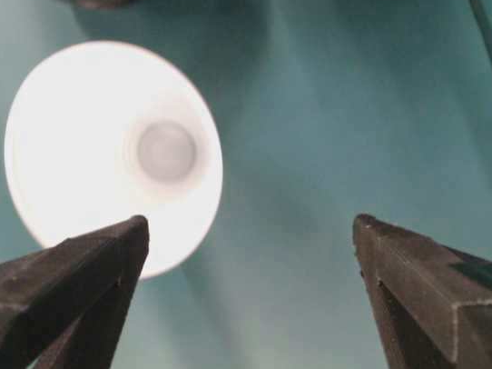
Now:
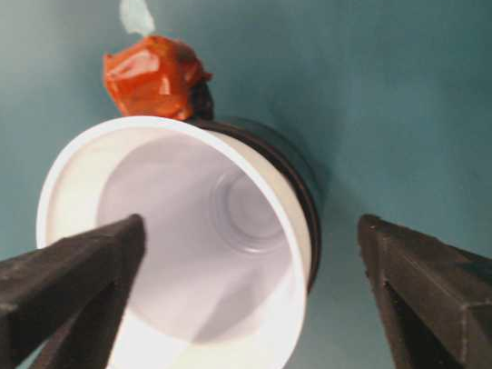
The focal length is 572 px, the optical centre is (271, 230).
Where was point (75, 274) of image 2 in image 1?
on the gripper
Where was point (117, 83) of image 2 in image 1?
out of view
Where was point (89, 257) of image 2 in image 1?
on the gripper
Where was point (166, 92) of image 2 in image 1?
out of view
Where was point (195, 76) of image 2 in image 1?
out of view
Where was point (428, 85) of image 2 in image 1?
out of view
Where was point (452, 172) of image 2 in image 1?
out of view
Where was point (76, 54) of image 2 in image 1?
out of view
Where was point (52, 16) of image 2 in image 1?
out of view
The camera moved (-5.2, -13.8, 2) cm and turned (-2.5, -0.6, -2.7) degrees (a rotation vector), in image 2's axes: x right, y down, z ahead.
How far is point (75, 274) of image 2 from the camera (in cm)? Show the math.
In image 1: it moves with the camera, so can't triangulate
Depth ≈ 8.3 cm
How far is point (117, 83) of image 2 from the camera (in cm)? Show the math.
In image 1: out of view, so can't triangulate
Depth ≈ 15.8 cm
